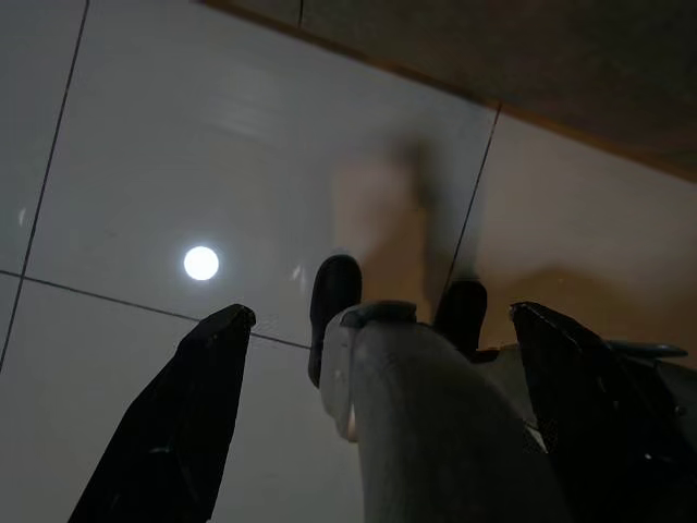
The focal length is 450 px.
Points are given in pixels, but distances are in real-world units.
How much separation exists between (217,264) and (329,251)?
15.3cm

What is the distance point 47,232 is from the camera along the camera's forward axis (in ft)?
1.887

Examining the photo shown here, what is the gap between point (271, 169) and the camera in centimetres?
59.6

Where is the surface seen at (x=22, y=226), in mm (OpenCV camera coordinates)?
(-426, -48, 570)

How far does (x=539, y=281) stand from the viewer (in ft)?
2.131

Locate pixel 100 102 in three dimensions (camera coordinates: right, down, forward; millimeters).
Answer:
(-323, -205, 565)

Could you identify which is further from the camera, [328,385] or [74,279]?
[74,279]

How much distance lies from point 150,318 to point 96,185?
0.615 feet

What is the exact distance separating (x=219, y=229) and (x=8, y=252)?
0.268 metres

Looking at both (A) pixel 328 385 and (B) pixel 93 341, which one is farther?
(B) pixel 93 341

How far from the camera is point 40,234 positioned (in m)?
0.574

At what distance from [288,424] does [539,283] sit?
0.414 meters

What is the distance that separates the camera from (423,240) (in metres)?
0.626

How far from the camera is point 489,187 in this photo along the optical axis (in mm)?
627

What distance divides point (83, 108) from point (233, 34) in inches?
8.37

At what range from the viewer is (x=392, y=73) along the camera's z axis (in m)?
0.591

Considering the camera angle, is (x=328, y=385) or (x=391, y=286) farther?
(x=391, y=286)

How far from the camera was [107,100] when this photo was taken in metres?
0.565

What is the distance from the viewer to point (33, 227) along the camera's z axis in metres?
0.573

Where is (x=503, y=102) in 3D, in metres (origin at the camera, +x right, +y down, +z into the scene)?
(0.205, -0.220, 0.610)

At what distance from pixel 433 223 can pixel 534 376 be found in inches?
20.98
